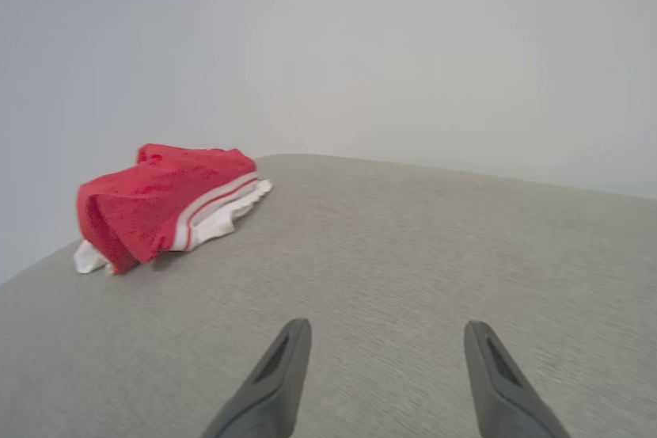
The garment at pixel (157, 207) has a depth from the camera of 35.2 cm.
